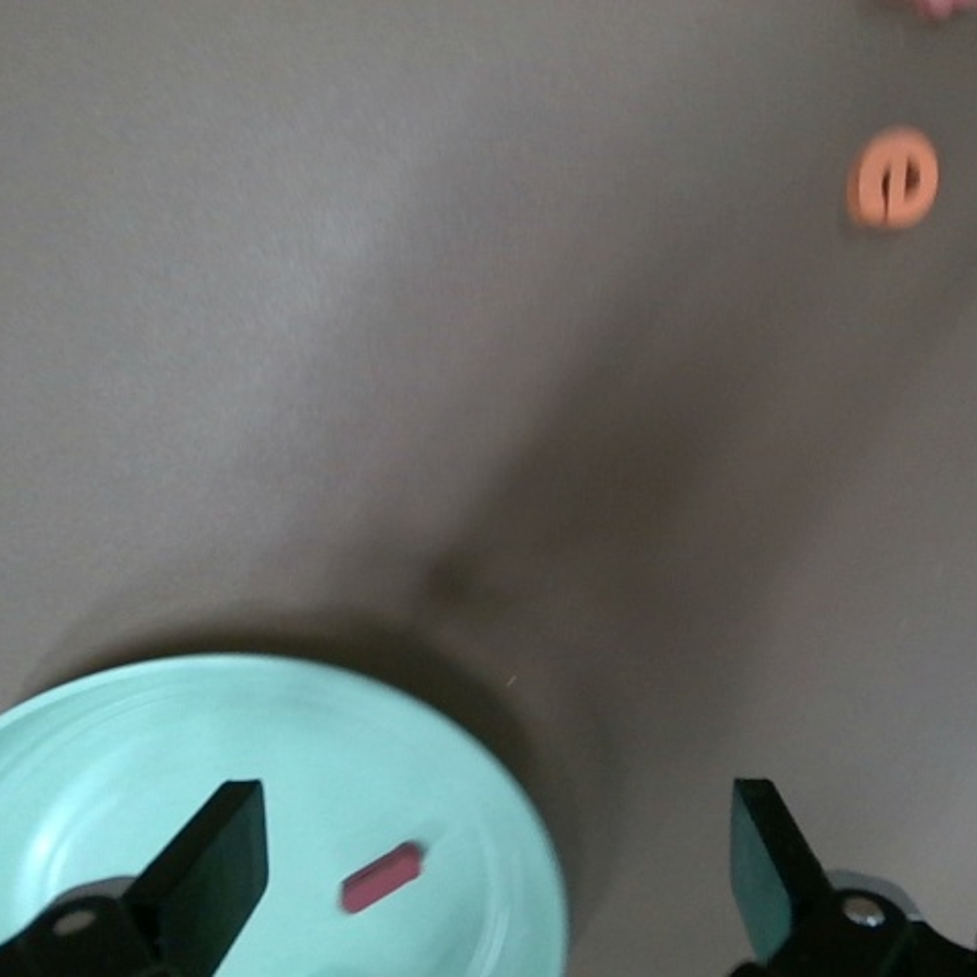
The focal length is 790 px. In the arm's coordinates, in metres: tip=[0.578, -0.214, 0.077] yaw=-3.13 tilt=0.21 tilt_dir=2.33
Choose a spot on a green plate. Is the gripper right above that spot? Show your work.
Green plate: pixel (80, 774)
Spot straight below the gripper: (479, 636)
Gap right in the image: about -0.117 m
Gap up in the image: about -0.029 m
Image right, in the arm's axes = (cos(yaw), sin(yaw)) = (cos(-3.13), sin(-3.13)) = (-1.000, -0.012)
Image up, in the arm's axes = (-sin(yaw), cos(yaw)) = (0.012, -1.000)
Move = gap right * image right + gap up * image up = -0.117 * (-1.000, -0.012) + (-0.029) * (0.012, -1.000) = (0.117, 0.030) m
Target = tip + move = (0.578, -0.214) + (0.117, 0.030) = (0.695, -0.184) m
Length of the move = sqrt(0.117^2 + 0.030^2) = 0.121 m
Lined up (within 0.02 m)? 0.121 >= 0.02, so no
